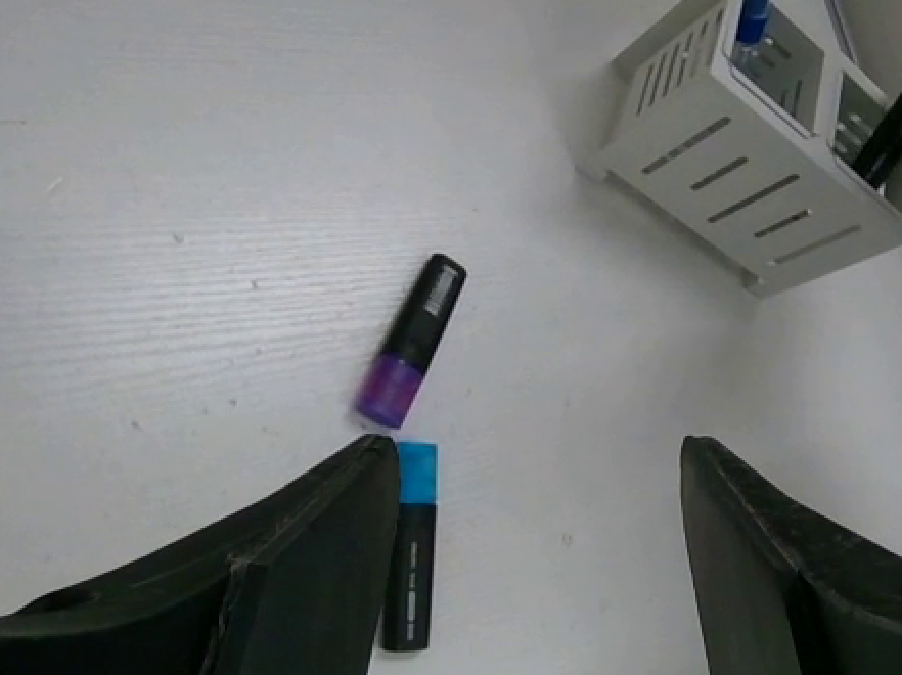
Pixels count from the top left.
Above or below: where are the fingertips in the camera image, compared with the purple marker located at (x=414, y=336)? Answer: In the camera image, the fingertips are below the purple marker located at (x=414, y=336).
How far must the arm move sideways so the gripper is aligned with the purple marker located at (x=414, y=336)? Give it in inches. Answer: Roughly 3 inches left for the purple marker located at (x=414, y=336).
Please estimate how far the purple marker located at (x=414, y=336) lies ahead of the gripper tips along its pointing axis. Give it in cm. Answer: 20 centimeters more.
